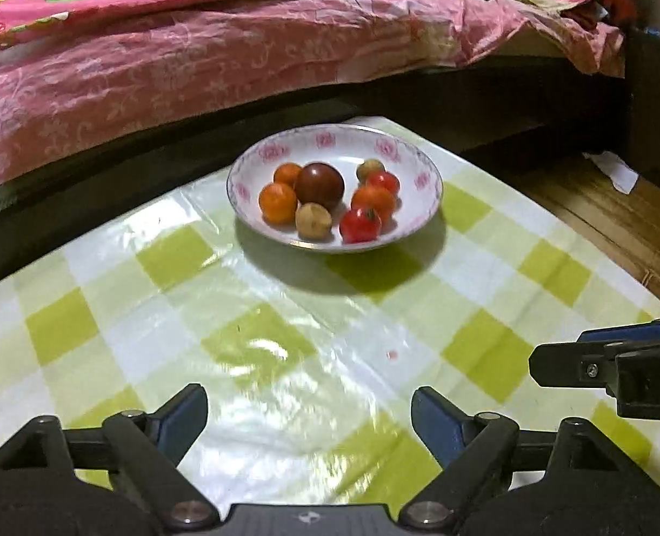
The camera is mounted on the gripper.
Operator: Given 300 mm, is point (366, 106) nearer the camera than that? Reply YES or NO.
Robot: NO.
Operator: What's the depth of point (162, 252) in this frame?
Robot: 314 mm.
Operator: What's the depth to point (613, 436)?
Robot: 197 mm.
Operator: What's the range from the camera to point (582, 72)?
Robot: 791 mm.
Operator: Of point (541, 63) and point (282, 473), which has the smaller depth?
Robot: Point (282, 473).
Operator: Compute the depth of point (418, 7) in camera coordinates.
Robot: 451 mm.
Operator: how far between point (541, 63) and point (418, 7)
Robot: 400 mm.
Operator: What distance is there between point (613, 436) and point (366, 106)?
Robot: 432 mm.
